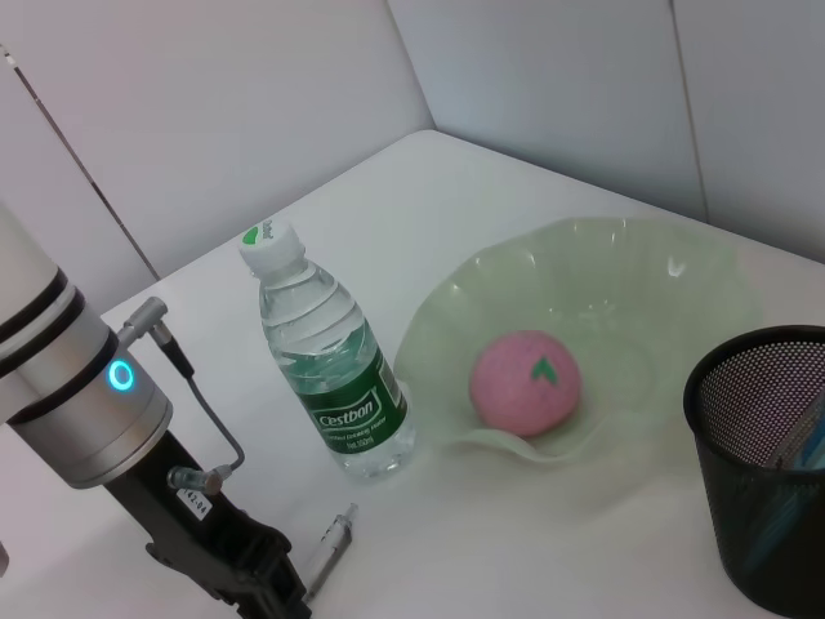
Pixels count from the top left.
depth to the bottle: 450 mm
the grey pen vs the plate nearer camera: the grey pen
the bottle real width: 58 mm
